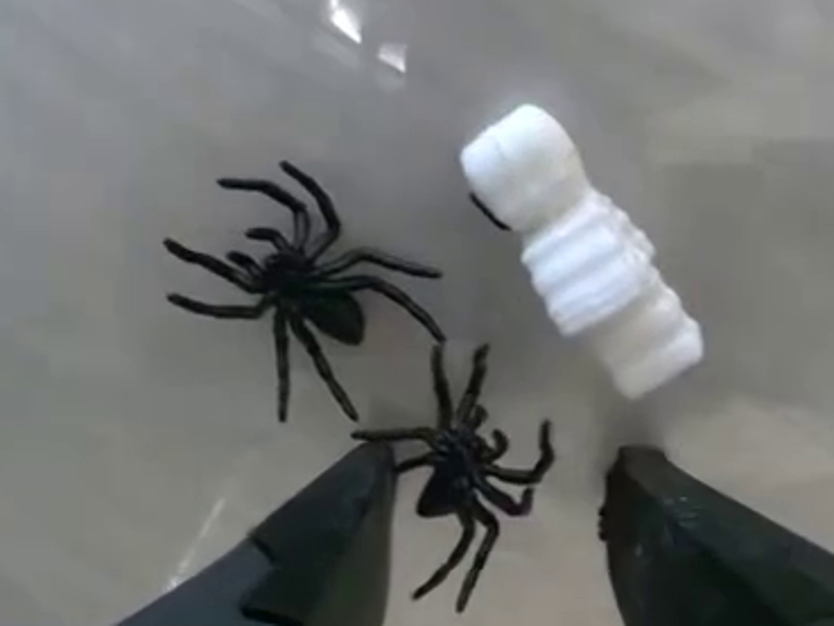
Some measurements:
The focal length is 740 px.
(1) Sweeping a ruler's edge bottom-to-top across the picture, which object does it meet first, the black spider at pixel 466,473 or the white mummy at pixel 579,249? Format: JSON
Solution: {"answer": "the black spider"}
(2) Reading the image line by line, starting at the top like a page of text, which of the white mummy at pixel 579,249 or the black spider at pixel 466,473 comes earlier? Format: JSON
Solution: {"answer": "the white mummy"}
